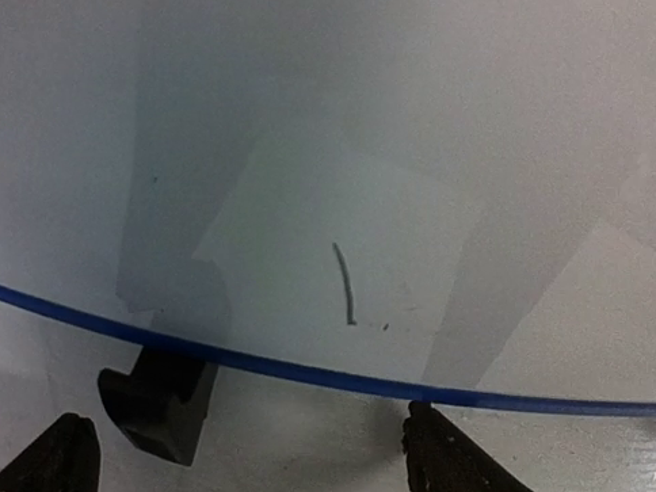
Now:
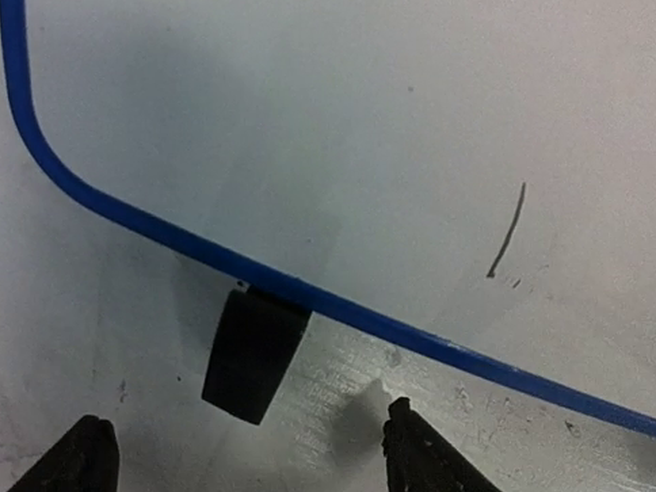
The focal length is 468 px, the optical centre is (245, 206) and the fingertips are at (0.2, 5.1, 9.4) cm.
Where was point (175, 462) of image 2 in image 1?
out of view
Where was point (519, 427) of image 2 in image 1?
[498, 429]
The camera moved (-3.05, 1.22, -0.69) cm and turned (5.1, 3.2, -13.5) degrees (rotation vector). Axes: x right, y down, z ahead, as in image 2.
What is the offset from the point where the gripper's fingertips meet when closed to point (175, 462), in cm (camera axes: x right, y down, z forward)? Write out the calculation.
Same point in image 1: out of view, so can't triangulate
Depth ≈ 9.8 cm
Right of the camera ≈ -1.7 cm
Down from the camera ≈ 6.0 cm
Offset = (right, down, depth) - fingertips = (-1.7, 6.0, 9.8) - (0.2, 5.1, 9.4) = (-1.9, 0.9, 0.4) cm
Between the fingers? yes
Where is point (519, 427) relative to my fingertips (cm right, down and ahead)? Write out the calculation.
Same point in image 1: (498, 429)
Lens distortion: too large to triangulate
Depth ≈ 9.7 cm
Right of the camera ≈ 7.1 cm
Down from the camera ≈ 5.7 cm
Offset = (right, down, depth) - fingertips = (7.1, 5.7, 9.7) - (0.2, 5.1, 9.4) = (6.9, 0.6, 0.3) cm
Between the fingers? no
